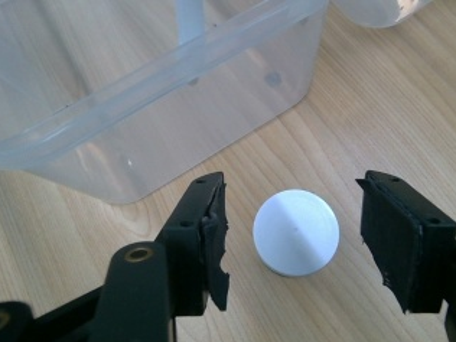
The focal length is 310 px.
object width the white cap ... 4cm
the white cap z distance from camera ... 14cm
